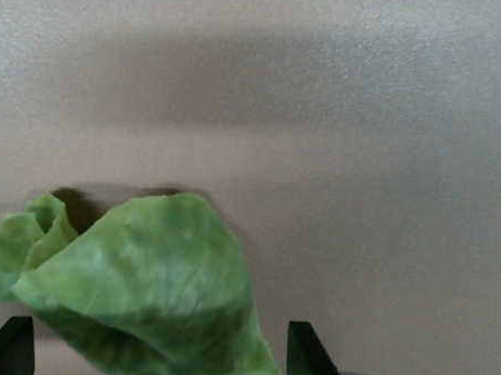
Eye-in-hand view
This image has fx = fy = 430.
Q1. Guess how far the wrinkly green lettuce leaf at (128, 306) is from the lens. (in mm) A rough figure will do.
A1. Around 133 millimetres

Q2. Work out how far left or right the wrinkly green lettuce leaf at (128, 306) is from the claw. (in mm) A rough figure will do.
A2. Left by 8 millimetres

Q3. Give the vertical distance between the gripper's pointing direction and the wrinkly green lettuce leaf at (128, 306) in the hand-mounted camera view. (in mm) A rough figure will do.
A3. Up by 25 millimetres

